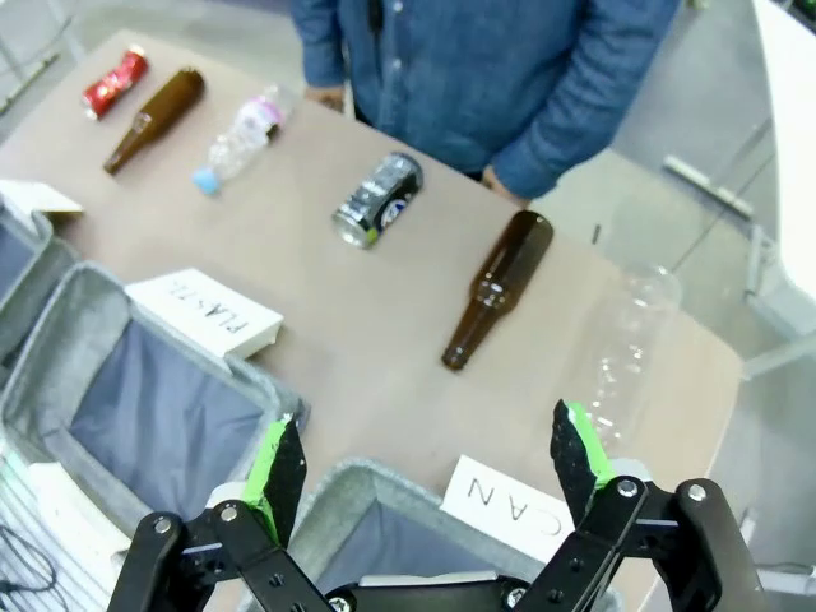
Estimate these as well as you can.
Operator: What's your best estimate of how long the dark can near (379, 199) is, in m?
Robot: 0.123
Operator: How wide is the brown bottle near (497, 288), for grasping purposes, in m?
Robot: 0.051
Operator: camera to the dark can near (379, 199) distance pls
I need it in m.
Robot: 0.496
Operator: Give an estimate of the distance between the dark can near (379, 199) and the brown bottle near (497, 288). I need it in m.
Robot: 0.160
